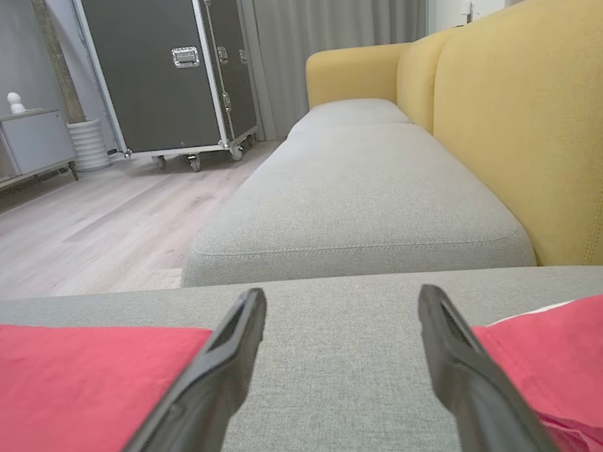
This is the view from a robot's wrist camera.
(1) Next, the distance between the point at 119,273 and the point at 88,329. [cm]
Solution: 115.9
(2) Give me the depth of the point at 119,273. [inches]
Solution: 52.8
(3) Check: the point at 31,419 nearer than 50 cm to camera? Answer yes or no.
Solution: yes
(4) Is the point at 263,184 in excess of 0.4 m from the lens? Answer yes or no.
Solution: yes
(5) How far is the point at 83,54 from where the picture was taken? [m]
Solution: 3.367
